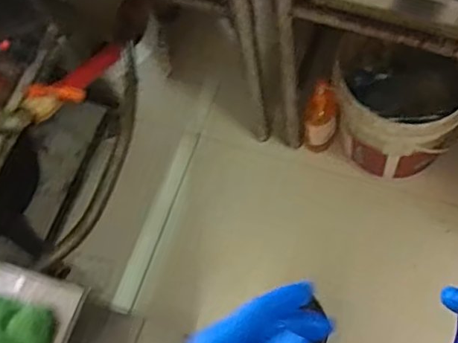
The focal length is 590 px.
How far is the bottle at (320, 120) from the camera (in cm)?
151.9
